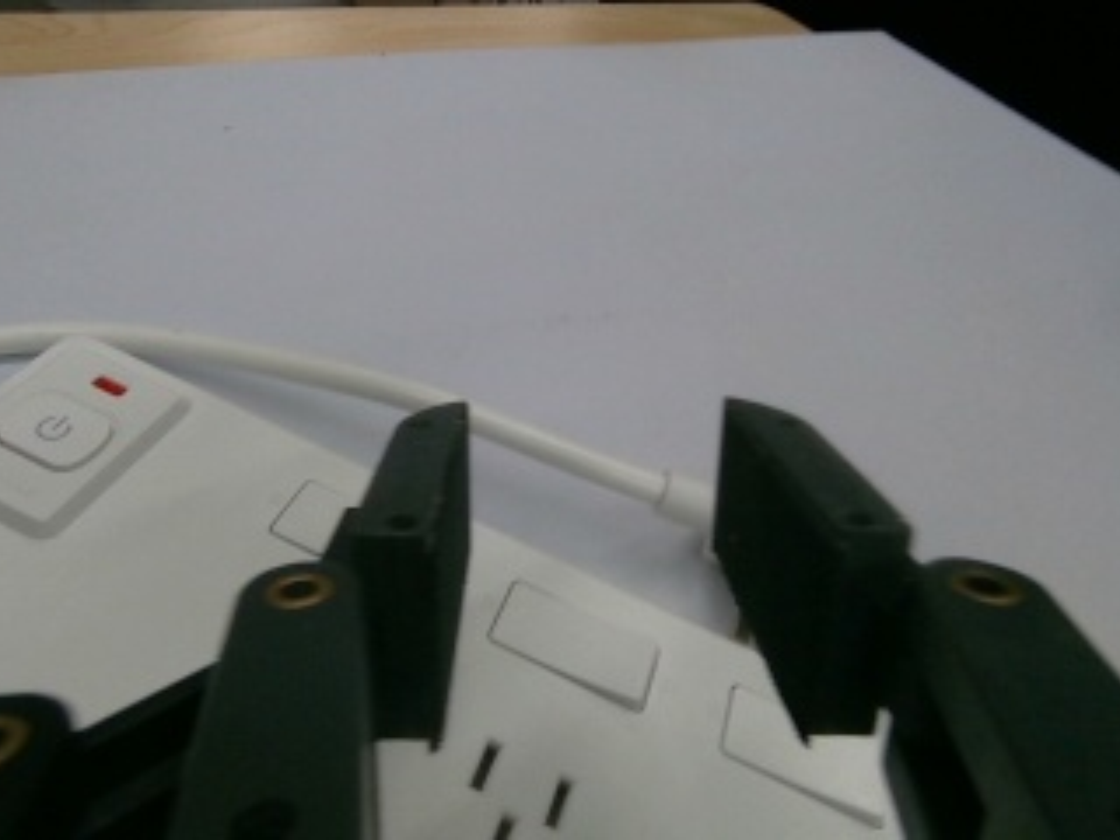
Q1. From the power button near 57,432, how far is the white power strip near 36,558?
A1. My estimate is 25 mm.

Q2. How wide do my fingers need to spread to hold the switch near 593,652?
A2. 12 mm, roughly.

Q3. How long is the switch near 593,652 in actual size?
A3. About 28 mm, I think.

